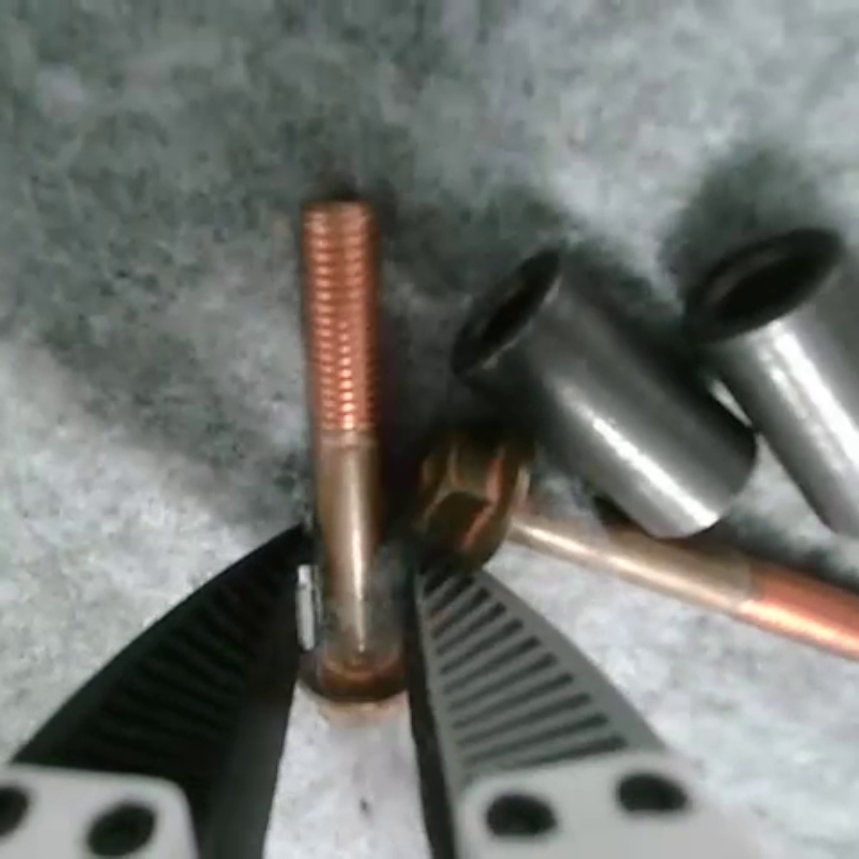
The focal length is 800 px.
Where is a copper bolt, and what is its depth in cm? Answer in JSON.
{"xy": [475, 509], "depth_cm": 10.5}
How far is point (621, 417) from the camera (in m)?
0.092
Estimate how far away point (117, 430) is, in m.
0.109
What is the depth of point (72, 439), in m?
0.111
